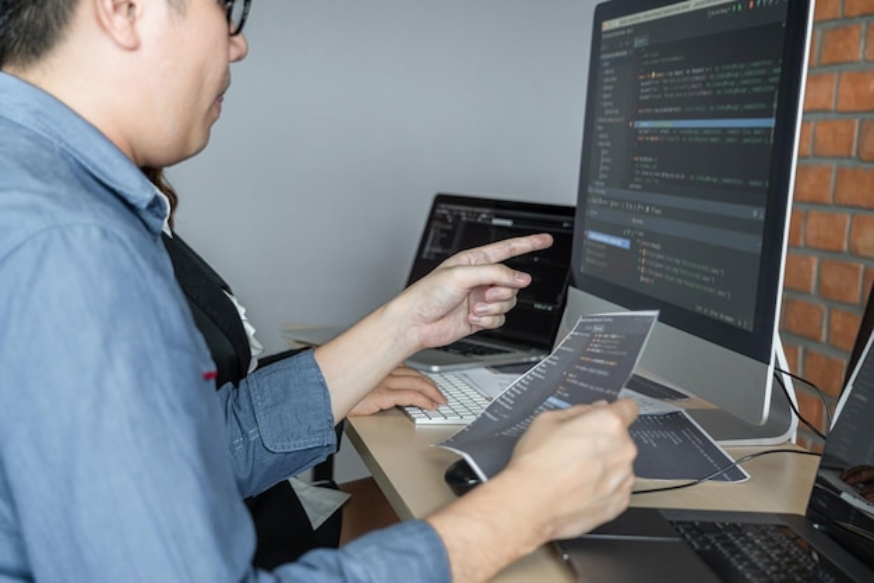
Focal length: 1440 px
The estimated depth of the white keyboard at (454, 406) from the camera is 168 cm.
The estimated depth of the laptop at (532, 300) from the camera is 203 cm.
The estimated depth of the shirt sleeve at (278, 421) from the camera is 151 cm.
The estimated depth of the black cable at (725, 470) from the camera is 147 cm.
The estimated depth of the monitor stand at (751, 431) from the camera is 161 cm.
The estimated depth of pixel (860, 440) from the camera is 133 cm.
